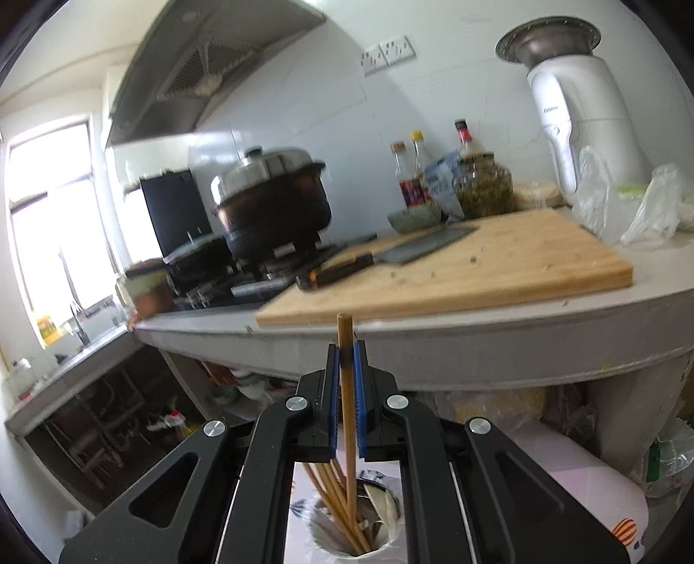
Distance of point (x=241, y=262) from the lens in inches? Tell me briefly.
=> 22.7 inches from the camera.
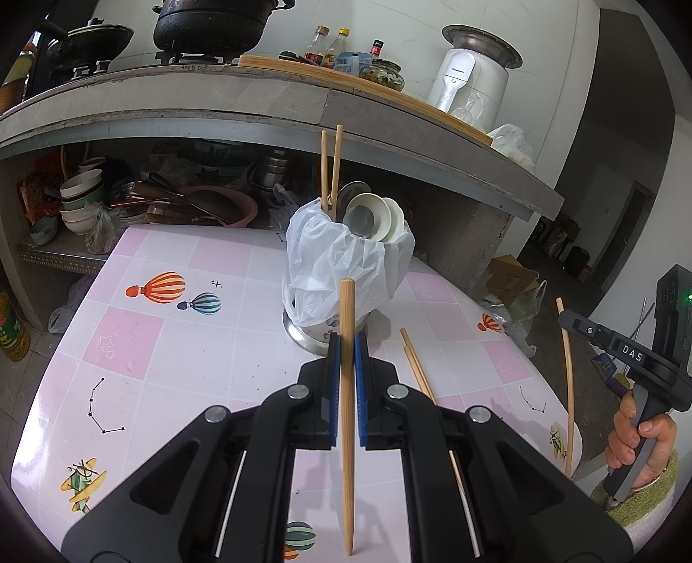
Distance of point (x=471, y=462) from the lens in inches? Tell me briefly.
=> 2.0 inches from the camera.
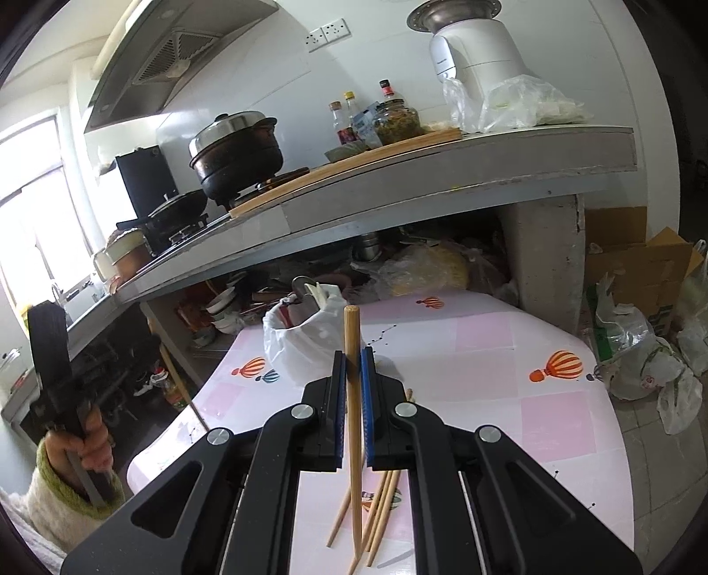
Distance of point (x=238, y=166) from the lens in inches? Tell me briefly.
=> 24.9 inches from the camera.
